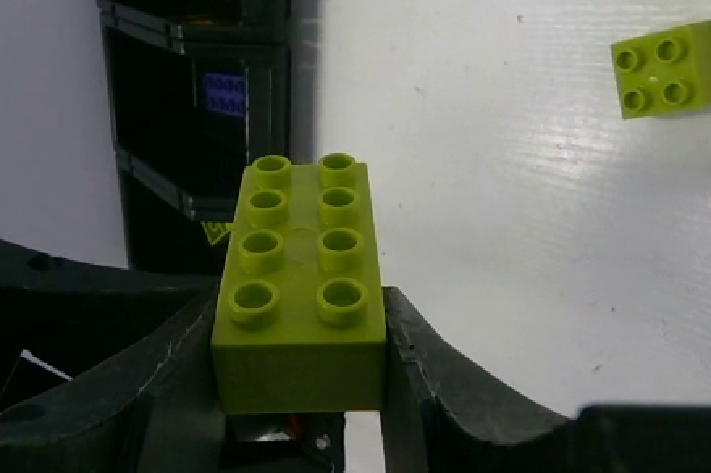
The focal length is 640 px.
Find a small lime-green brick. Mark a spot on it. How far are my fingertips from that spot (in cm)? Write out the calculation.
Where the fingertips would meet: pixel (306, 296), depth ~ 14.9 cm
Small lime-green brick: pixel (671, 70), depth ~ 23.9 cm
Ahead = object depth - fingertip depth = 23.9 - 14.9 = 9.0 cm
Right of the fingertips ~ 13.5 cm
Down from the fingertips ~ -7.5 cm
Distance = sqrt(ahead**2 + right**2 + down**2) = sqrt(9.0**2 + 13.5**2 + (-7.5)**2) = 17.9 cm
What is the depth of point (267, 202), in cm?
15.7
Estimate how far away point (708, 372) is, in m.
0.277
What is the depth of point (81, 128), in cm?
72.3
